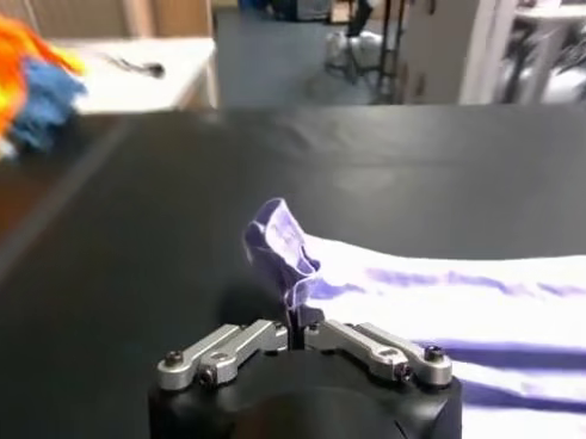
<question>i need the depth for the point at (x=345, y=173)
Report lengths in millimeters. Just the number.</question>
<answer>446</answer>
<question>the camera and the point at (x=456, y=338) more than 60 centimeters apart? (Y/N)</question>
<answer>N.</answer>
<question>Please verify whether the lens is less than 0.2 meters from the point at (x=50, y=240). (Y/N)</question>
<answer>N.</answer>
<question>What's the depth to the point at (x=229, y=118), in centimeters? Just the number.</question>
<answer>58.3</answer>
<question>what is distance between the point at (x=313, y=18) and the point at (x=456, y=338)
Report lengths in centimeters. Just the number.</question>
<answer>620.9</answer>
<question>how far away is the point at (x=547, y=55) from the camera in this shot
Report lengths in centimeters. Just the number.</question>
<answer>139.8</answer>
